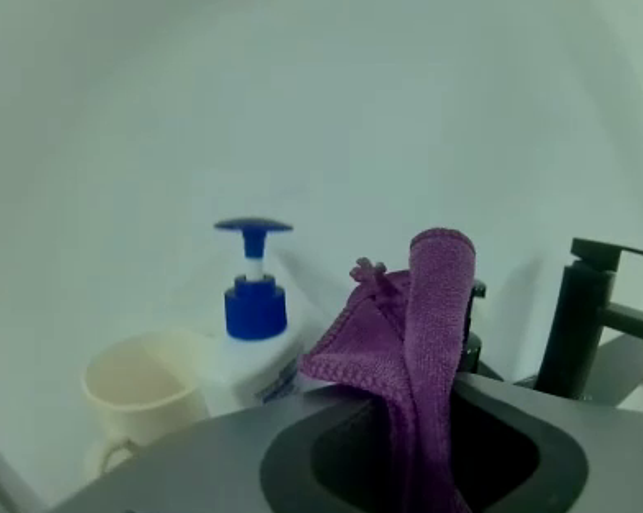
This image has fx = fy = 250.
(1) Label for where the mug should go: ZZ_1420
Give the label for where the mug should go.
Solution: The mug should go to ZZ_1420.
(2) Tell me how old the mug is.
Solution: Can't tell from the photo.
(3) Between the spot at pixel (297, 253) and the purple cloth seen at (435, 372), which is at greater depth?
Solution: the spot at pixel (297, 253)
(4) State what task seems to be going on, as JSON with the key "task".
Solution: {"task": "handling a cloth"}
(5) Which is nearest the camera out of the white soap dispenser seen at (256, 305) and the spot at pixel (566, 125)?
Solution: the white soap dispenser seen at (256, 305)
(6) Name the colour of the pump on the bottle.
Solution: The pump on the bottle is blue.
